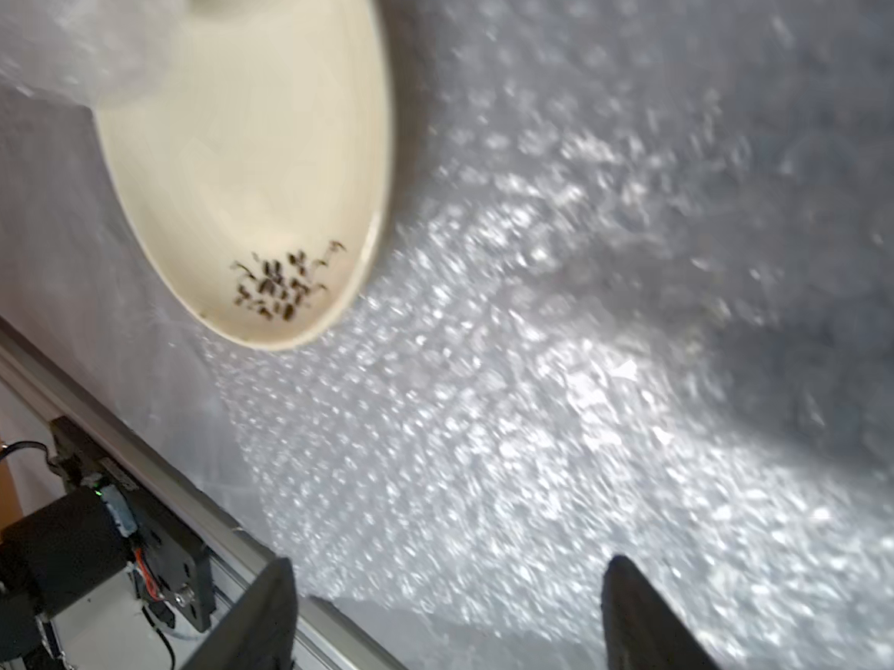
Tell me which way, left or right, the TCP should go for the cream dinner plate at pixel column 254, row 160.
Left.
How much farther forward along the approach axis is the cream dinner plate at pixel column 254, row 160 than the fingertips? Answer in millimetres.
122 mm or so.
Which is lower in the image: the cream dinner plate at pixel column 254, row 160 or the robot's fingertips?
In the image, the robot's fingertips appear lower than the cream dinner plate at pixel column 254, row 160.
